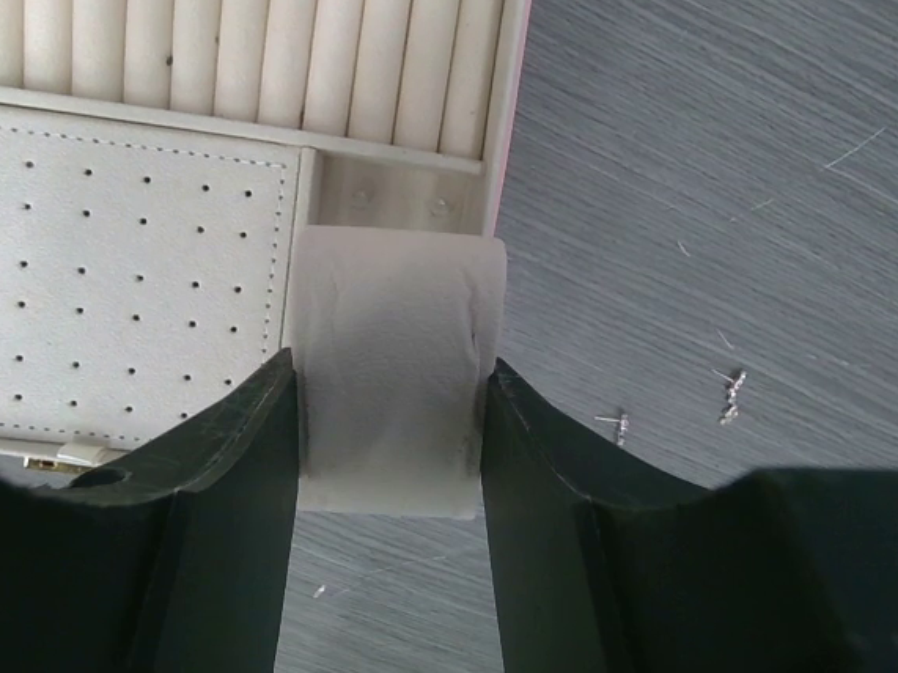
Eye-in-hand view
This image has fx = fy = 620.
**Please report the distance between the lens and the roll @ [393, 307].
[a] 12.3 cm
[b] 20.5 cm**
[a] 12.3 cm

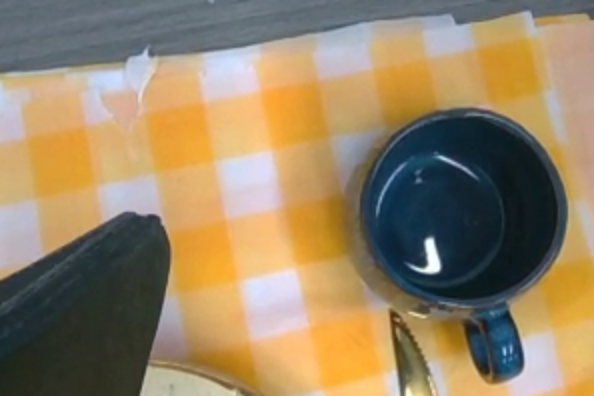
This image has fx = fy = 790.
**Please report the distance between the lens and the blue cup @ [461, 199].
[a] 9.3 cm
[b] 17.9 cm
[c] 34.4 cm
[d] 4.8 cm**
[c] 34.4 cm

